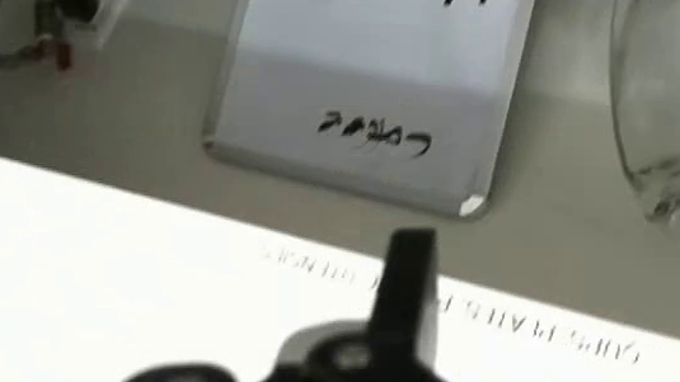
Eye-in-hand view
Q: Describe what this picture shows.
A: A black gripper part is in front of a bright white surface with printed lettering, with a whiteboard-like panel bearing black handwriting and a clear glass item on a grayish surface beyond it.
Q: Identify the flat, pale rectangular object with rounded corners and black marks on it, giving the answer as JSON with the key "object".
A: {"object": "whiteboard-like panel"}
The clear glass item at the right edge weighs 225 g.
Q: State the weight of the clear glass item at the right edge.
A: 225 g
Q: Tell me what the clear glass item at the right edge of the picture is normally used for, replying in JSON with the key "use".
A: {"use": "holding liquids or other contents"}
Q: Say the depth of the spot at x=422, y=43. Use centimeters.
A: 76.9 cm
